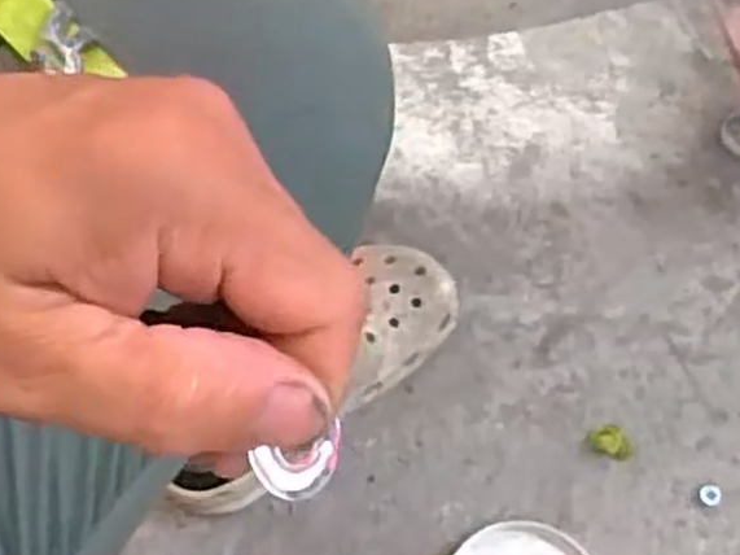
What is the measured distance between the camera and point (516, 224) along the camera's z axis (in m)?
0.82

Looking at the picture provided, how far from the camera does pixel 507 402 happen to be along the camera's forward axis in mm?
755

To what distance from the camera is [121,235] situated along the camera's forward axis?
174mm

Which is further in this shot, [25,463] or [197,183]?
[25,463]

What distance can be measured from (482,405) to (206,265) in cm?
59.2

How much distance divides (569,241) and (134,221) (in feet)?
2.22

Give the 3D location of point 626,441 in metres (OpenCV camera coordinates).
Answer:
(0.186, 0.119, 0.741)

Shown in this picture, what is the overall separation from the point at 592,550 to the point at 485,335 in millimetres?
177

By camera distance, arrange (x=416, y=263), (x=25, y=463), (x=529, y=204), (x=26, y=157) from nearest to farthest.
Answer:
1. (x=26, y=157)
2. (x=25, y=463)
3. (x=416, y=263)
4. (x=529, y=204)

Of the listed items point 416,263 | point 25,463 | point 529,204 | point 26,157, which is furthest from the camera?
point 529,204

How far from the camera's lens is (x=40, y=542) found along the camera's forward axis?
331 millimetres

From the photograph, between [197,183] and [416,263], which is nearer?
[197,183]

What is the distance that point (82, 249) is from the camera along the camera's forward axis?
17.3 centimetres

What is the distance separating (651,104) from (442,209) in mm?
211

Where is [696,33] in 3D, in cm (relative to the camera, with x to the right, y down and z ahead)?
(28.5, -21.3, 90.8)

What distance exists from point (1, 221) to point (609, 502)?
620 mm

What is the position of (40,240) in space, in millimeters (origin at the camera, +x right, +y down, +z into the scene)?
(-55, -6, 171)

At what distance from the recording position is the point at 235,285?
0.601ft

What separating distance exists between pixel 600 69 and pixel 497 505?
1.270 feet

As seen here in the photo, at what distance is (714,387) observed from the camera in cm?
76.2

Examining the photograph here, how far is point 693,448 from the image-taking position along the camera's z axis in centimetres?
74.2

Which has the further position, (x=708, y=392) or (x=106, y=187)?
(x=708, y=392)

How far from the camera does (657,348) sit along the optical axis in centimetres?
77.5
